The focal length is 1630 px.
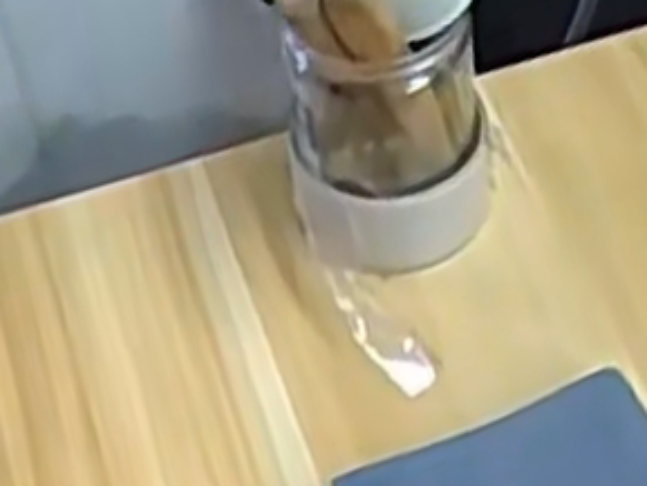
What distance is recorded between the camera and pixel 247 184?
70.7 cm

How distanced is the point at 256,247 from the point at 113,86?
1.688 ft

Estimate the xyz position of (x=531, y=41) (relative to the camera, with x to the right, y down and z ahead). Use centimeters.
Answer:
(9.9, -9.6, 78.2)

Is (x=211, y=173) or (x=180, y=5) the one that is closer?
(x=211, y=173)

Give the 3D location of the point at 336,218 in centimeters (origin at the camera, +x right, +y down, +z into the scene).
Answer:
(0.5, -1.0, 66.6)

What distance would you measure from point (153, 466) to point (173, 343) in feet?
0.177

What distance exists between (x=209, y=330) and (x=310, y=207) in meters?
0.069

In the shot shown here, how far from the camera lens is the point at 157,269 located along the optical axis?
2.303 ft

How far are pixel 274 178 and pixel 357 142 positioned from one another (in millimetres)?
44

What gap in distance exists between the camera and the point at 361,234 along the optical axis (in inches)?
26.24

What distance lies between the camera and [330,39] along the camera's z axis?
0.595 metres

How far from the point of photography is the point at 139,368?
690 mm

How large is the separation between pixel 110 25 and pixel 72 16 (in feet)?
0.098

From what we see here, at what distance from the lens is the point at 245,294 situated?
0.692 metres

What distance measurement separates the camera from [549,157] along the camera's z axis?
721 millimetres

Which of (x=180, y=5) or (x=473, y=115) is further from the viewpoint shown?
(x=180, y=5)

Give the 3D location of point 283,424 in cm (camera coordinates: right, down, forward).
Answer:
(-1.7, 7.4, 66.5)

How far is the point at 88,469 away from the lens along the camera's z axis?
674 millimetres

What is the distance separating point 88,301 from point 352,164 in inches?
5.18

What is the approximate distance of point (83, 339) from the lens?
69.7 cm
